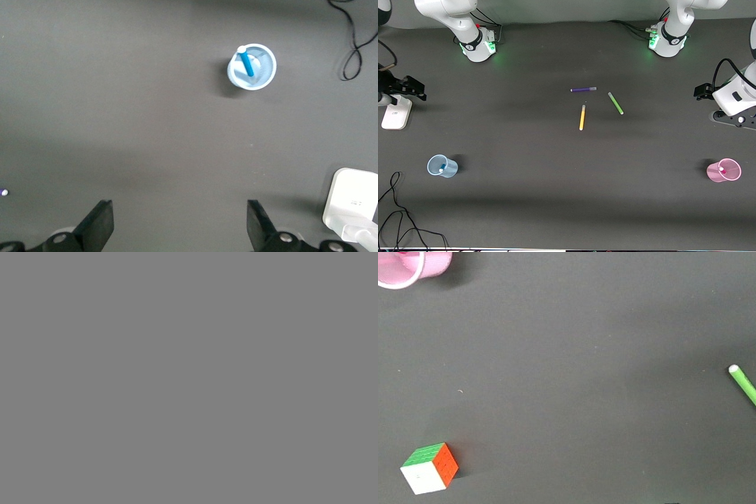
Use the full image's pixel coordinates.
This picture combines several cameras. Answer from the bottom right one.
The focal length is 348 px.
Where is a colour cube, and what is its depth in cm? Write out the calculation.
Pixel: (429, 467)
Endpoints: (420, 448), (440, 490)
Size in the image = √((440 - 420)² + (490 - 448)²) = 47 px
Actual size ≈ 8.6 cm
Distance from the camera = focal length × actual size / size in the image = 348 × 8.6 / 47 = 63.7 cm
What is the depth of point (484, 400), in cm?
59.3
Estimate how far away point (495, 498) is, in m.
0.684
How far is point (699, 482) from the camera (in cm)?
64.3
